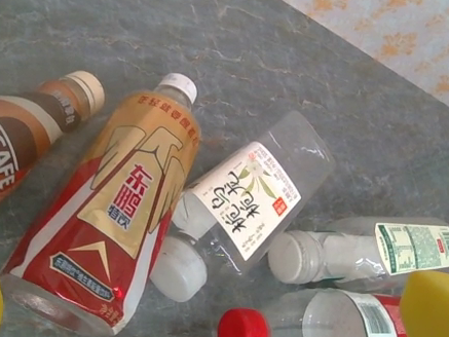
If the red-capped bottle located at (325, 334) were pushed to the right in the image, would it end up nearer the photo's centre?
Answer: no
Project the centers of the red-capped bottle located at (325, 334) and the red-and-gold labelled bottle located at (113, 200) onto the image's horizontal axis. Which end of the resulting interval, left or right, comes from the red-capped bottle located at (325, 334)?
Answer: right
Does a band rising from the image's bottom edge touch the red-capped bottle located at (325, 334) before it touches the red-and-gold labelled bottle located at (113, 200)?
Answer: yes
